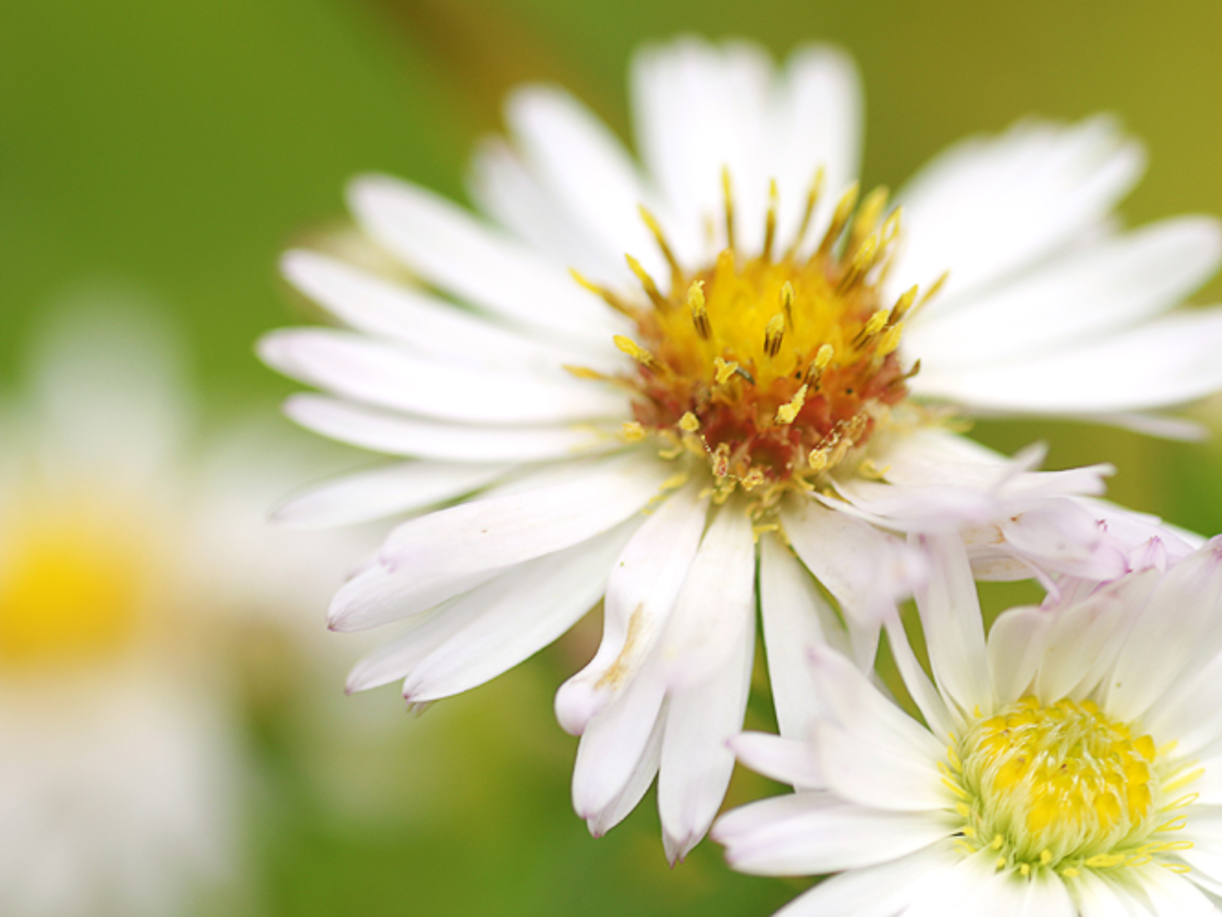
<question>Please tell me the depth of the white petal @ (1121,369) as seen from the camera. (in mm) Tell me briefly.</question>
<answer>The white petal @ (1121,369) is at a depth of 35 millimetres.</answer>
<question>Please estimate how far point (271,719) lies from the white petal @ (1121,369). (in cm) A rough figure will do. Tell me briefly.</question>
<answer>The segment joining point (271,719) and the white petal @ (1121,369) has a length of 2 centimetres.</answer>
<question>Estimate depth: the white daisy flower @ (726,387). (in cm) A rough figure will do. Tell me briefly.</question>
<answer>Seen from the camera, the white daisy flower @ (726,387) lies at a depth of 3 centimetres.</answer>
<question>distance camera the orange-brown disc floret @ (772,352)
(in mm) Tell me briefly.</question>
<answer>Measured from the camera, the orange-brown disc floret @ (772,352) is 34 millimetres away.</answer>
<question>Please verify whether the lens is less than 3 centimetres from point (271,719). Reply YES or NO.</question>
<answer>NO.</answer>
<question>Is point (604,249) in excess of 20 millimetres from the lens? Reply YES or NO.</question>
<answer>YES.</answer>
